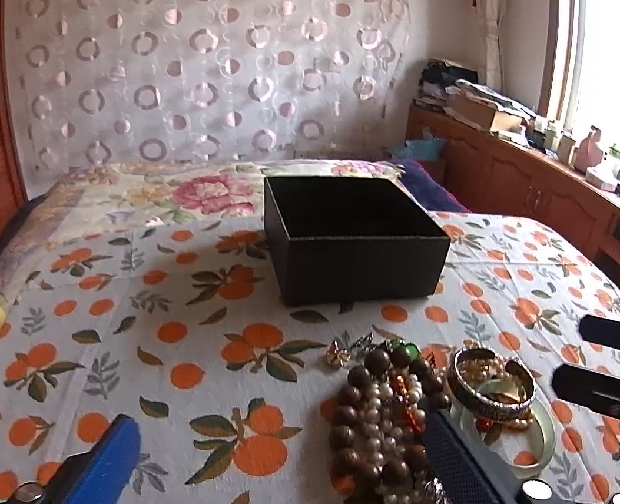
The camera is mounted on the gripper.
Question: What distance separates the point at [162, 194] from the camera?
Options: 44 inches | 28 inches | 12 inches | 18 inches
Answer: 44 inches

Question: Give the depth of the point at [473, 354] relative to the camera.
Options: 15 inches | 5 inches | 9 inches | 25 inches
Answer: 9 inches

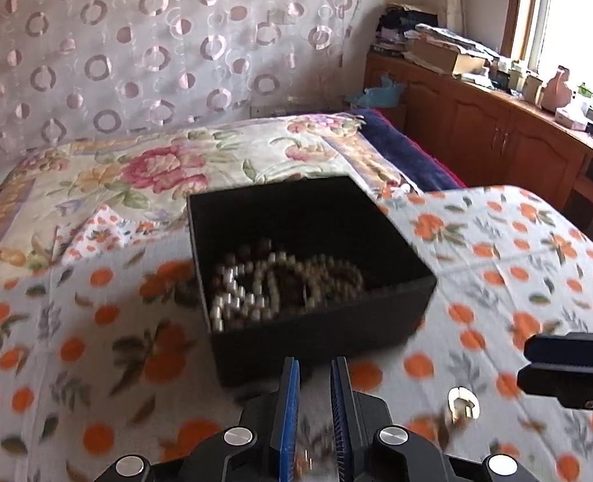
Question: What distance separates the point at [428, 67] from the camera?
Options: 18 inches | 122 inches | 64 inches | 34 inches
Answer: 64 inches

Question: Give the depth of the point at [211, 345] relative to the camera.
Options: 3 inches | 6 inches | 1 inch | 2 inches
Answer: 6 inches

